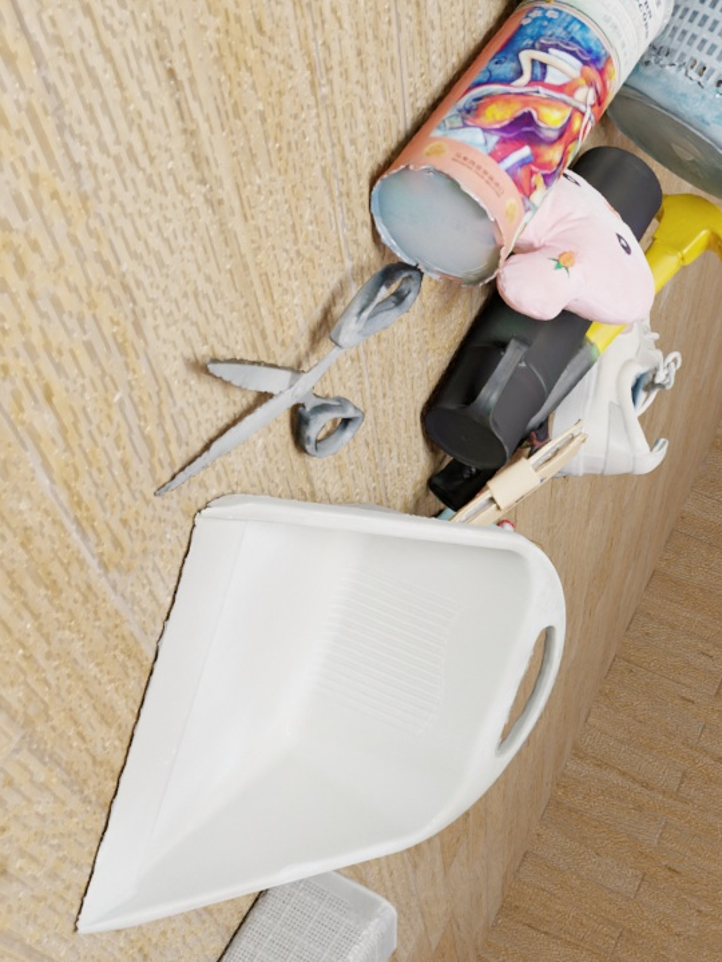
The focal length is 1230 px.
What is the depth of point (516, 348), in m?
0.768
